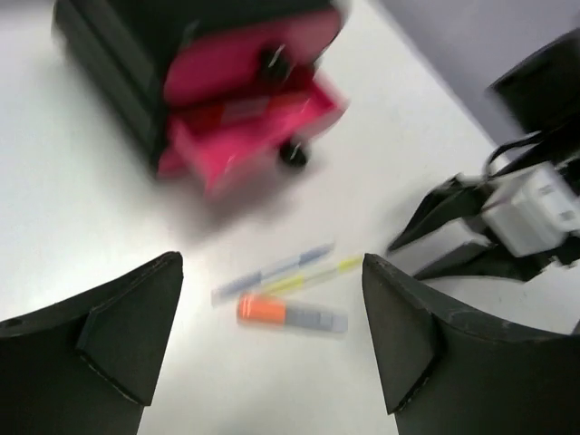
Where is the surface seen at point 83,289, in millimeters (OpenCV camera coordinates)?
(-173, 59, 306)

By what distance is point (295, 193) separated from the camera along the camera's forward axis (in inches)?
16.62

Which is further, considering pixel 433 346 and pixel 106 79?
pixel 106 79

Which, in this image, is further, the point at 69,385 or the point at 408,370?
the point at 408,370

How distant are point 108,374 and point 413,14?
2.575 feet

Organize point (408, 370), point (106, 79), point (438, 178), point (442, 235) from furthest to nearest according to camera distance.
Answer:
point (438, 178), point (442, 235), point (106, 79), point (408, 370)

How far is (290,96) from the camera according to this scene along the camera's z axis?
373 millimetres

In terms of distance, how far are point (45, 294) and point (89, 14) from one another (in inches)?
9.45

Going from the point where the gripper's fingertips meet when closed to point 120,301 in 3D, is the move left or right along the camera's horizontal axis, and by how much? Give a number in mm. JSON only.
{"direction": "left", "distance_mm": 38}

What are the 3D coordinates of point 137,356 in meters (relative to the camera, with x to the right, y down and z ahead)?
(-0.044, 0.040, 0.105)

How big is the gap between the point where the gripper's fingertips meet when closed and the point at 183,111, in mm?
199

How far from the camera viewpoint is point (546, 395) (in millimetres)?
49

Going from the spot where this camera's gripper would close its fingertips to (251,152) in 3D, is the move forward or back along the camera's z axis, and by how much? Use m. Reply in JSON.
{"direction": "forward", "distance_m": 0.151}

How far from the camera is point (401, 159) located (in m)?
0.510

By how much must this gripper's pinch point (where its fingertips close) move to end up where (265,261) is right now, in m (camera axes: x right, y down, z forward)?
(-0.014, 0.026, 0.227)

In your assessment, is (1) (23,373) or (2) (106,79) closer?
(1) (23,373)

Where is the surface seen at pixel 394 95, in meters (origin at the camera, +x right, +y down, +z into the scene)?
(0.176, -0.198, 0.560)

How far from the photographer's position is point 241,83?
311 millimetres

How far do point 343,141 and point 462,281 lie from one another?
0.797ft

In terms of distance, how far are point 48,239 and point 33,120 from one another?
0.124m

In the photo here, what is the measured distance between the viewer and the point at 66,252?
0.311m

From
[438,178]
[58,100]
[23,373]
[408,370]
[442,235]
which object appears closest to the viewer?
[23,373]

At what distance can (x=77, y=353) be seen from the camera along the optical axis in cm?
7.5

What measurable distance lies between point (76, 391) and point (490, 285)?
1.714ft

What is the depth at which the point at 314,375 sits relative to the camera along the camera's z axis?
0.350m

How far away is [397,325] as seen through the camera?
0.102 m

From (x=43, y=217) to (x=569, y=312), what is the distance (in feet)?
2.237
